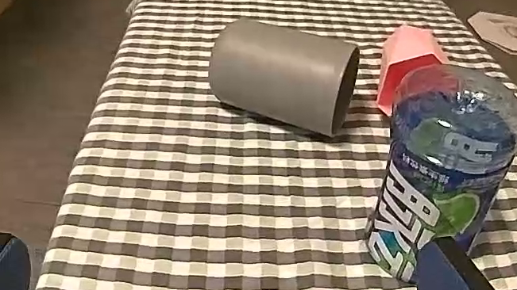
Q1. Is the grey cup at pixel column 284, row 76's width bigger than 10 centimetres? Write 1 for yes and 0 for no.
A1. 0

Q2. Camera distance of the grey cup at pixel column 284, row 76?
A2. Close to 34.0 centimetres.

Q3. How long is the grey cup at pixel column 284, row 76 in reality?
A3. Looks like 11.6 centimetres.

